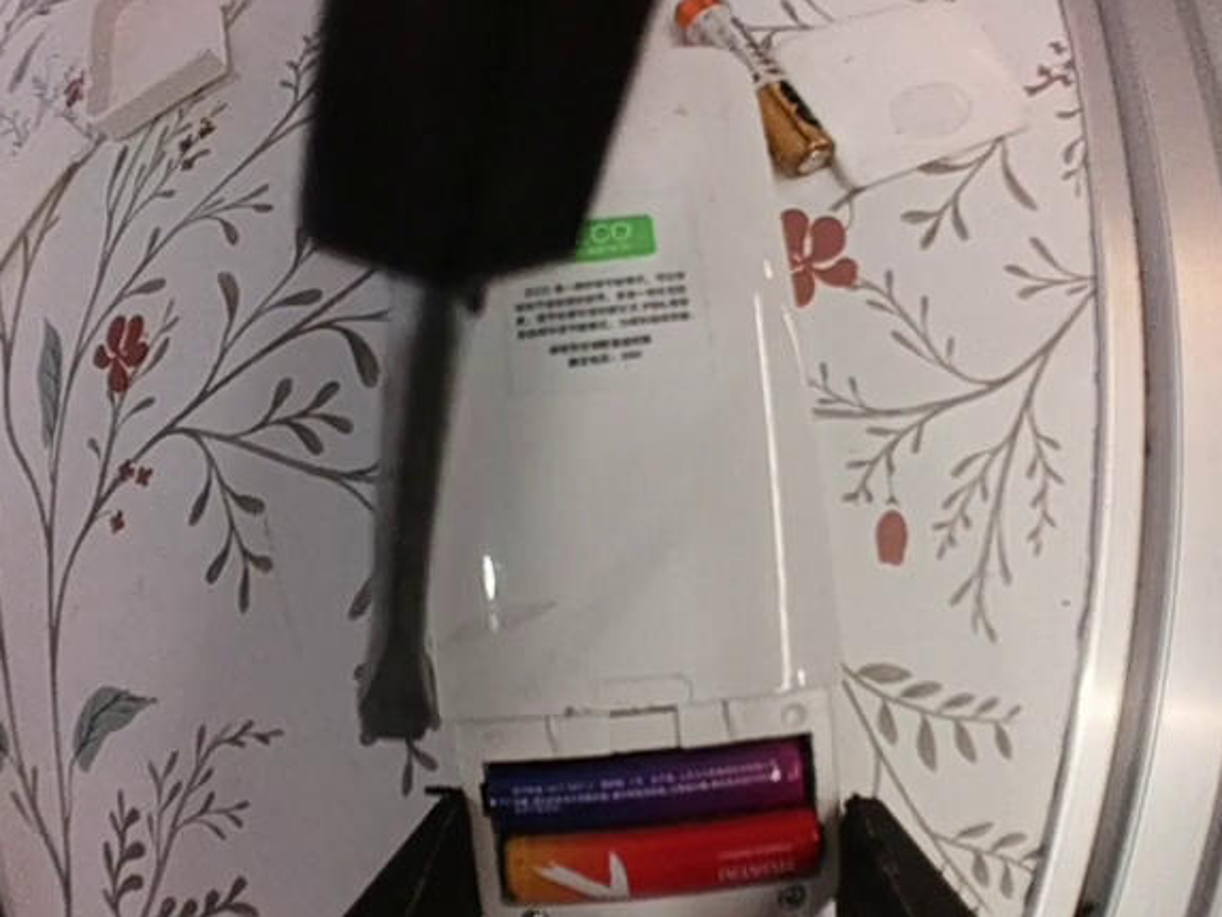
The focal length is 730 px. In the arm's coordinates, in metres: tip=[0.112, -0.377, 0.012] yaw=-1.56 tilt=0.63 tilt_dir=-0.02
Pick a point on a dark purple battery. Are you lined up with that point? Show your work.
Dark purple battery: pixel (630, 790)
Going straight down, the gripper lands at: (658, 834)
Gap right in the image ≈ -0.004 m
Gap up in the image ≈ 0.009 m
Image right, in the arm's axes = (cos(yaw), sin(yaw)) = (cos(-1.56), sin(-1.56)) = (0.011, -1.000)
Image up, in the arm's axes = (-sin(yaw), cos(yaw)) = (1.000, 0.011)
Move = gap right · image right + gap up · image up = -0.004 · (0.011, -1.000) + 0.009 · (1.000, 0.011) = (0.009, 0.004) m
New position = tip + move = (0.112, -0.377) + (0.009, 0.004) = (0.121, -0.373) m
Distance to move = √(0.009² + 0.004²) = 0.010 m
Lined up (within 0.02 m)? 0.010 < 0.02, so yes
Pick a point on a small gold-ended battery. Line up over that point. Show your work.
Small gold-ended battery: pixel (800, 146)
Going straight down, the gripper lands at: (658, 834)
Gap right in the image ≈ 0.025 m
Gap up in the image ≈ 0.110 m
Image right, in the arm's axes = (cos(yaw), sin(yaw)) = (cos(-1.56), sin(-1.56)) = (0.011, -1.000)
Image up, in the arm's axes = (-sin(yaw), cos(yaw)) = (1.000, 0.011)
Move = gap right · image right + gap up · image up = 0.025 · (0.011, -1.000) + 0.110 · (1.000, 0.011) = (0.110, -0.024) m
New position = tip + move = (0.112, -0.377) + (0.110, -0.024) = (0.222, -0.401) m
Distance to move = √(0.110² + (-0.024)²) = 0.113 m
Lined up already (within 0.02 m)? 0.113 ≥ 0.02, so no
